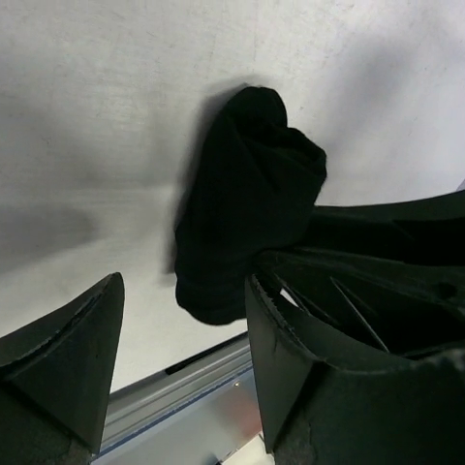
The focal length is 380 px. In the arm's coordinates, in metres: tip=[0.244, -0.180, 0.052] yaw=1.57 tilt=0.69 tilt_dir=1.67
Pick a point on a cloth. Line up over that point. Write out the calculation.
Cloth: pixel (260, 178)
Going straight down, the gripper lands at: (130, 221)
Error right in the picture ≈ 0.039 m
Error up in the picture ≈ 0.028 m
Picture right, in the arm's axes = (cos(yaw), sin(yaw)) = (cos(1.57), sin(1.57)) = (0.001, 1.000)
Picture up, in the arm's axes = (-sin(yaw), cos(yaw)) = (-1.000, 0.001)
Move = error right × picture right + error up × picture up = 0.039 × (0.001, 1.000) + 0.028 × (-1.000, 0.001) = (-0.028, 0.039) m
New position = tip + move = (0.244, -0.180) + (-0.028, 0.039) = (0.216, -0.141) m
Distance to move = √((-0.028)² + 0.039²) = 0.048 m
Lined up to begin with (within 0.02 m)? 0.048 ≥ 0.02, so no
